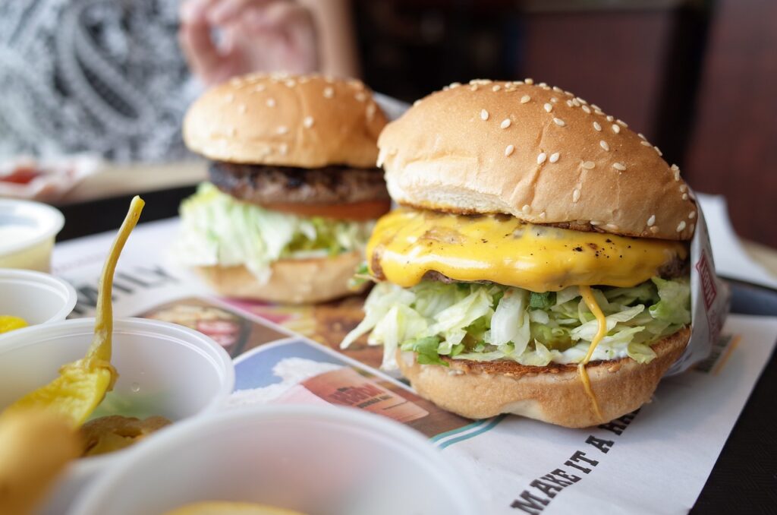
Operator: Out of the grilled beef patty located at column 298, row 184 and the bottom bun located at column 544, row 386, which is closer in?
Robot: The bottom bun.
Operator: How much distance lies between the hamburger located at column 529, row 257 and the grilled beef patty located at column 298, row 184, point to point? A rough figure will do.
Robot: About 139 mm.
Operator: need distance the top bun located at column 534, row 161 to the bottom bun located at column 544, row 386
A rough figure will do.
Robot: About 73 mm.
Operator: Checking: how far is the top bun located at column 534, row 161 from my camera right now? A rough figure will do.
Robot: About 257 mm.
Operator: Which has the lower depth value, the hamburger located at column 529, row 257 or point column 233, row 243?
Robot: The hamburger located at column 529, row 257.
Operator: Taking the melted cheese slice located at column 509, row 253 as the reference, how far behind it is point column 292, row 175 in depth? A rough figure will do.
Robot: About 104 mm.
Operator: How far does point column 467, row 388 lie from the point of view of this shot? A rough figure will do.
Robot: About 267 mm.
